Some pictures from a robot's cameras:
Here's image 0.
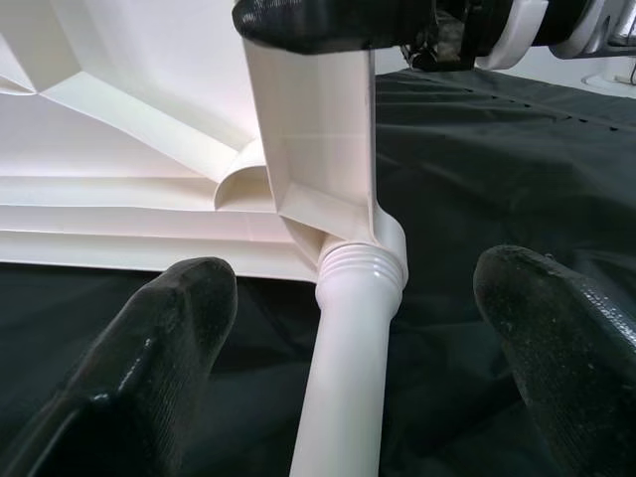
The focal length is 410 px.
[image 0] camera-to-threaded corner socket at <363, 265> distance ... 9.5 in
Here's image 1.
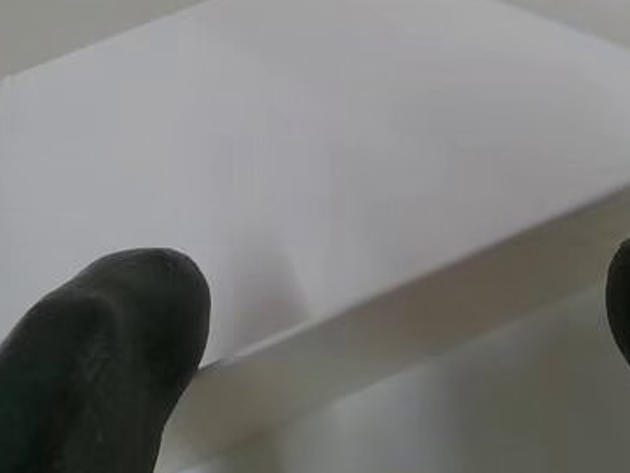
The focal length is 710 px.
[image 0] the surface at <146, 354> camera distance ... 2.4 in
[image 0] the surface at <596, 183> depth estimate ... 17.0 in
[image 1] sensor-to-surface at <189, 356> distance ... 3.8 in
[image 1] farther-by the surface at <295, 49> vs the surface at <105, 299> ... 4.5 in
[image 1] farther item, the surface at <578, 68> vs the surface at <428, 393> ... the surface at <578, 68>
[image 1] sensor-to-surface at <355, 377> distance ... 4.9 in
